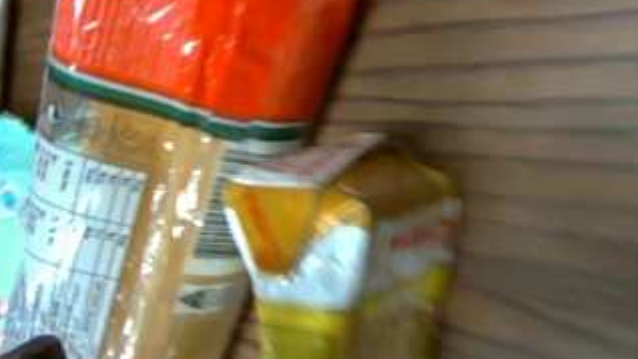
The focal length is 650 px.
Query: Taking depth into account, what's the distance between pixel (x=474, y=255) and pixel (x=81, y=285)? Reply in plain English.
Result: 105 mm or so.
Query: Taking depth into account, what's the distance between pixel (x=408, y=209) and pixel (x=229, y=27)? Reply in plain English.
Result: 62 mm or so.
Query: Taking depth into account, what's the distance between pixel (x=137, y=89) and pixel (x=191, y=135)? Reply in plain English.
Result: 17 mm or so.
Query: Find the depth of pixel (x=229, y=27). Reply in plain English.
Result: 158 mm from the camera.
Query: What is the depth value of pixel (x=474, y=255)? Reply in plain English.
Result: Approximately 169 mm.
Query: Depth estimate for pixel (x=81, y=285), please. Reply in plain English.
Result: I'd say 182 mm.
